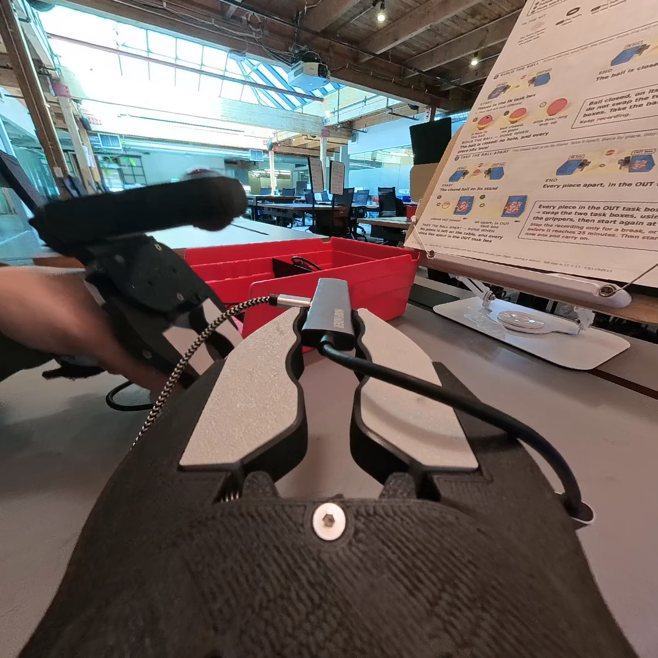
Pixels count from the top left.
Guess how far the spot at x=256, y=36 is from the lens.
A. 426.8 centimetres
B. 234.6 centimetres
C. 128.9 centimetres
A.

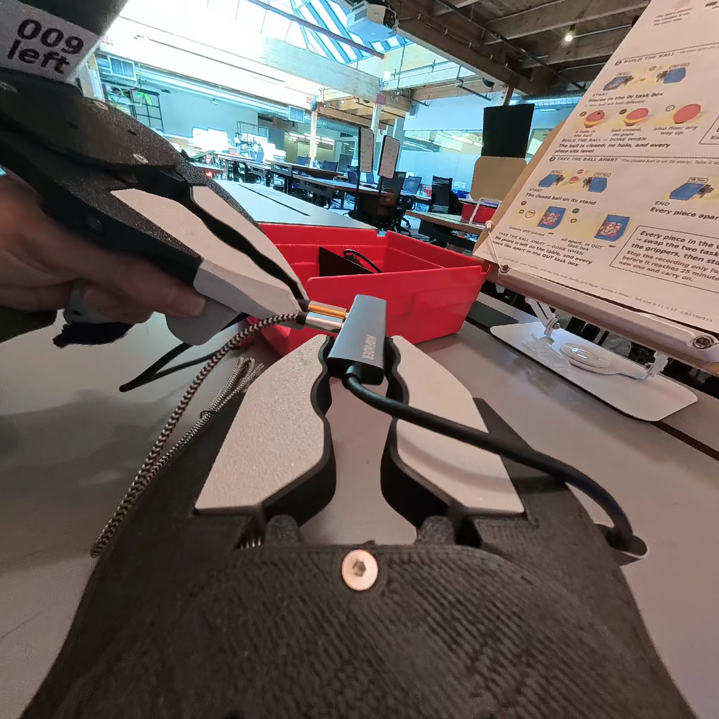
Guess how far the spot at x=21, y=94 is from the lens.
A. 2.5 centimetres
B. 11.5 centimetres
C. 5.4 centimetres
B.

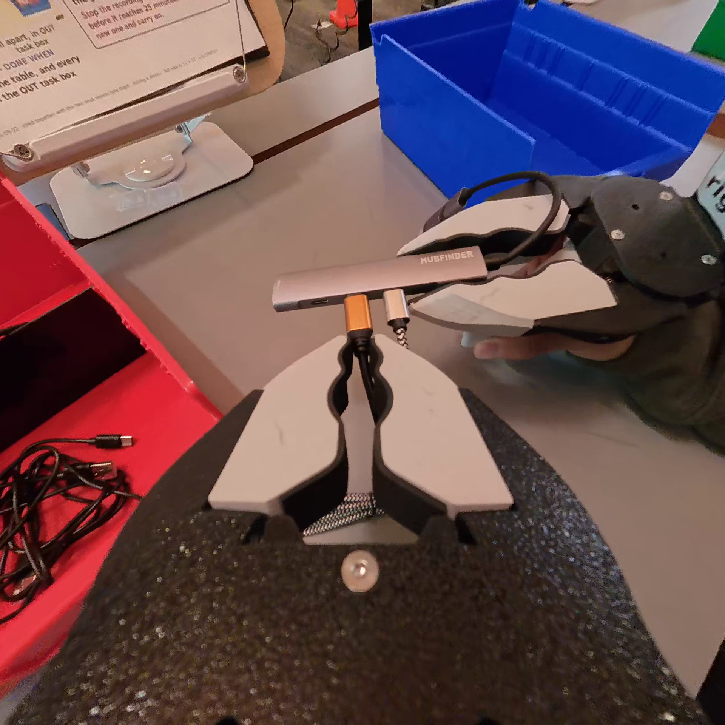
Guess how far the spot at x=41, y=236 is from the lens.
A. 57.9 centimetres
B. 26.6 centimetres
B.

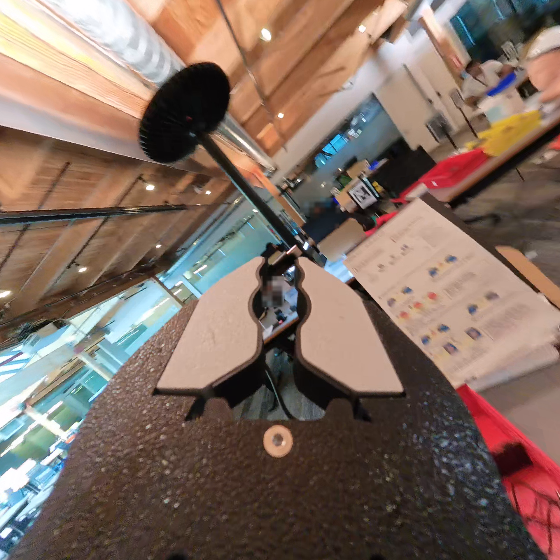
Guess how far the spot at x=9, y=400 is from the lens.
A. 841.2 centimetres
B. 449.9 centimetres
B.

